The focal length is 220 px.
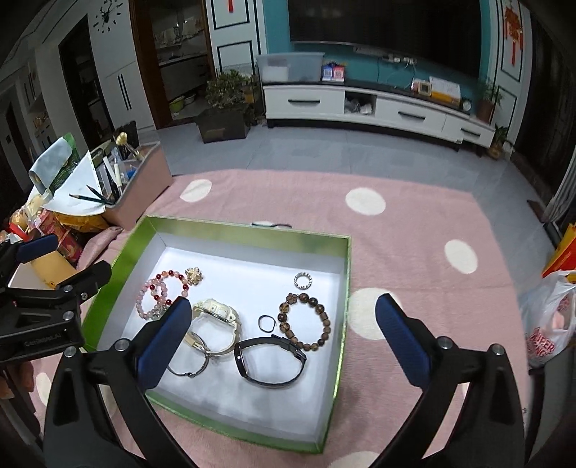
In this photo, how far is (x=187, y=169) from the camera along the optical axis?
4.413ft

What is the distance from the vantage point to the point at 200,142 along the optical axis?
1620 millimetres

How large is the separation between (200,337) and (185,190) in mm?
307

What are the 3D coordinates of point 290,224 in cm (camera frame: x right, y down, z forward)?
(0.9, -1.5, 34.3)

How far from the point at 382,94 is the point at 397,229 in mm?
1458

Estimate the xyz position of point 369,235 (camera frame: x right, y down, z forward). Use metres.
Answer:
(0.127, 0.002, 0.316)

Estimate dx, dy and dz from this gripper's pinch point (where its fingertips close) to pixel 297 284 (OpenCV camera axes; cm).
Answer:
(1.4, 2.5, 13.7)

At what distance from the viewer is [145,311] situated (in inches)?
9.71

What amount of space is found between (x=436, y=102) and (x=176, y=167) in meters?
2.015

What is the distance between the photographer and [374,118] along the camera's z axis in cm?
141.1

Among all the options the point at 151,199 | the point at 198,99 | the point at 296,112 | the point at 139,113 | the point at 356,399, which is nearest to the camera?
the point at 356,399

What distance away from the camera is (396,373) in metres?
0.184

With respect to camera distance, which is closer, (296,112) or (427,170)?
(427,170)

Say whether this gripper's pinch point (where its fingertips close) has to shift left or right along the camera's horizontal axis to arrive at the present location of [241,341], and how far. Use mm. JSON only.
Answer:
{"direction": "left", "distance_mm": 45}

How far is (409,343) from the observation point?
0.229 feet

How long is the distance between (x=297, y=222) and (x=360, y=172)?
1.009 metres

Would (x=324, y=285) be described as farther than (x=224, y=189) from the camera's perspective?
No

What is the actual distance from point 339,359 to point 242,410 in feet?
0.400

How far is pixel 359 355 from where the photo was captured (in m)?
0.206

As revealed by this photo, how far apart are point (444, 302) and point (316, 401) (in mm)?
204

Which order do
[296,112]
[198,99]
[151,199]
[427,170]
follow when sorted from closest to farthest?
[151,199]
[427,170]
[296,112]
[198,99]

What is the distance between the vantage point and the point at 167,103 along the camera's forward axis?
208.2 cm

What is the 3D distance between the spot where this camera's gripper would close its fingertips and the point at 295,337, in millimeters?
118

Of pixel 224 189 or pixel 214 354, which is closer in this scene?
pixel 214 354

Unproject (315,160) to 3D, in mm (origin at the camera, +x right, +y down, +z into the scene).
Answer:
(190, -452, 1298)

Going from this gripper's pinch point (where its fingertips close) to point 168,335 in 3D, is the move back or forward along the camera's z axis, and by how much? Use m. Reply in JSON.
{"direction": "back", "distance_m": 0.051}

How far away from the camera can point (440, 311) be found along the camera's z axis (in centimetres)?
22.2
